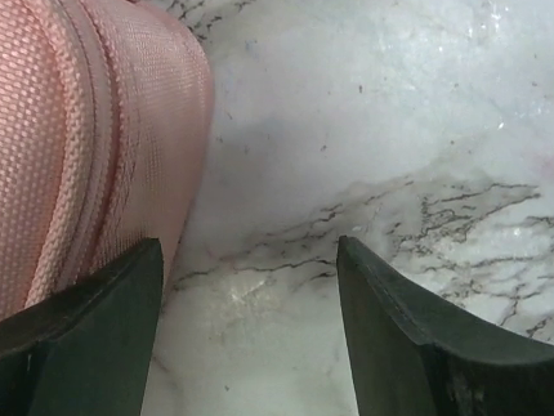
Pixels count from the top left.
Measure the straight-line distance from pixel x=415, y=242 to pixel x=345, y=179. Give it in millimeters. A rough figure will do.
34 millimeters.
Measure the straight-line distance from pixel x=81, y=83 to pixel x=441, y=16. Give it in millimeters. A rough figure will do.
121 millimeters.
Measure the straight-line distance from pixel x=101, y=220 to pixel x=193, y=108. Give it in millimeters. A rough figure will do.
60 millimeters.
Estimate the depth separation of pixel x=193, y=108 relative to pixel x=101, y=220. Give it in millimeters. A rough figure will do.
45 millimeters.
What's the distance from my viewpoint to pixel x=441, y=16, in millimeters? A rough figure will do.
168 millimeters.
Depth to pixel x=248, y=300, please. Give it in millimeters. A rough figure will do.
195 millimeters.
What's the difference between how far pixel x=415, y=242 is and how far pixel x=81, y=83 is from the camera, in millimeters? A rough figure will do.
77 millimeters.
